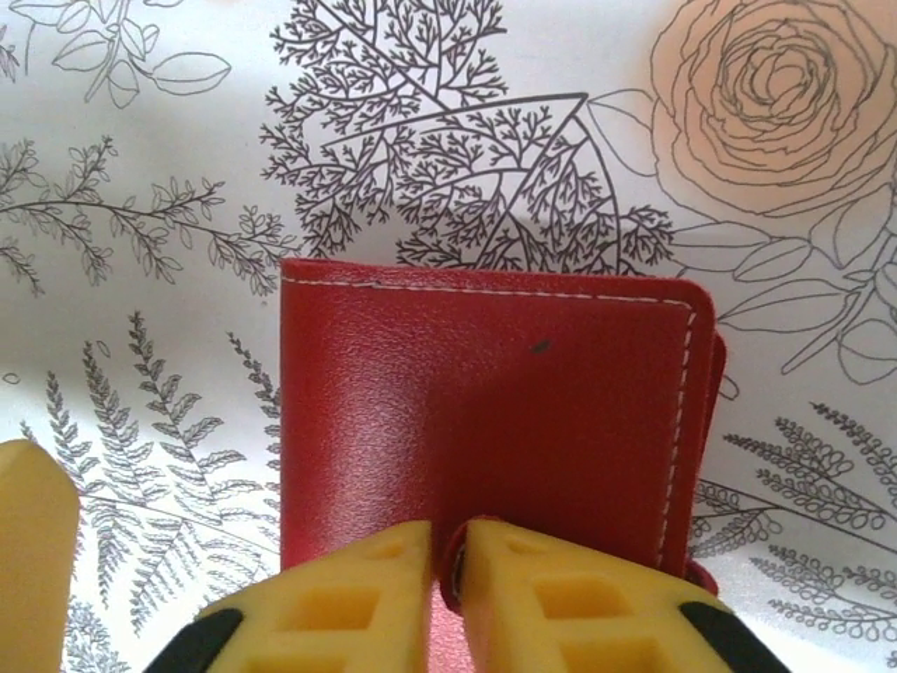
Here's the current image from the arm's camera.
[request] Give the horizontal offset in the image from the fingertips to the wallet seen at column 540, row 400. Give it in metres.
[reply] Right 0.012 metres
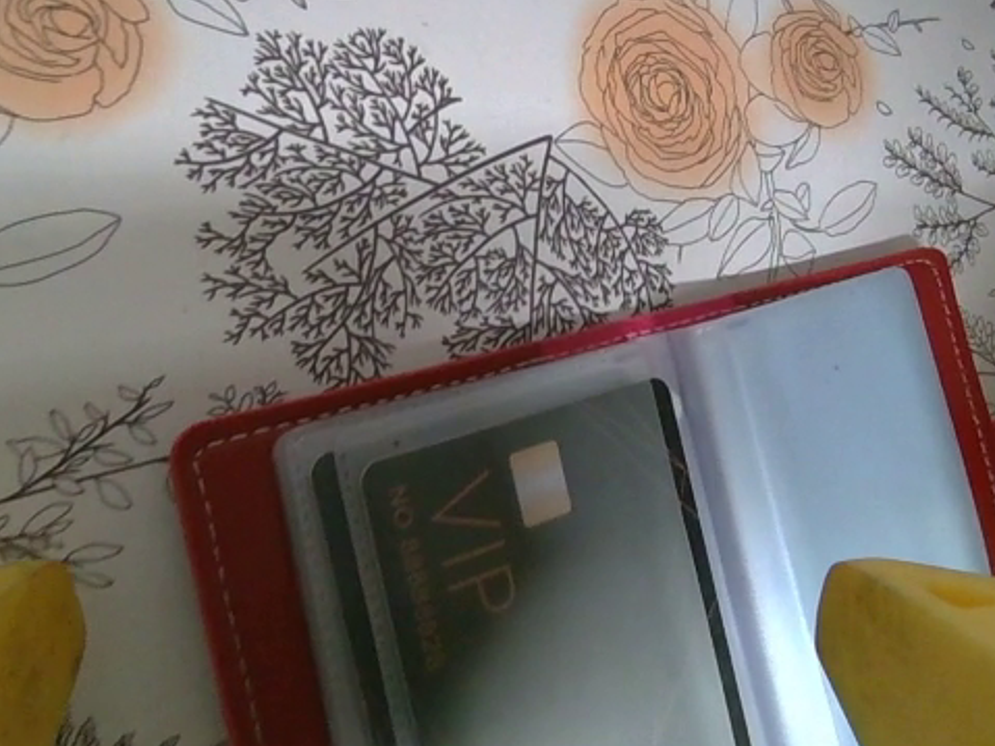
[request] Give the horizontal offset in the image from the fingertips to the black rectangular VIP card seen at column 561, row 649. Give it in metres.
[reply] Right 0.012 metres
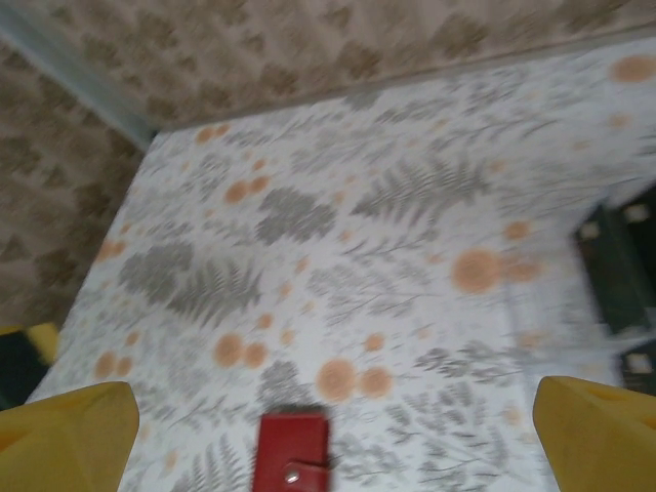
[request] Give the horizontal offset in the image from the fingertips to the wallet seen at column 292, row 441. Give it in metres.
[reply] Left 0.035 metres
